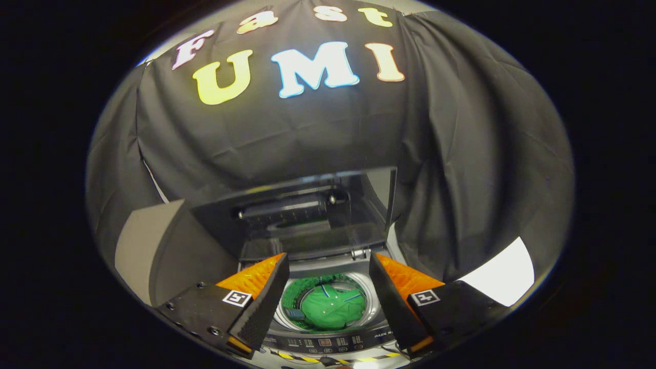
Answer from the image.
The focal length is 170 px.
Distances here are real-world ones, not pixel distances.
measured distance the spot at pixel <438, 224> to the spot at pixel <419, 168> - 0.421 m.
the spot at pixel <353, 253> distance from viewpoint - 0.349 m.
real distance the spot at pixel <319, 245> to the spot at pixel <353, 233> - 0.077 m.
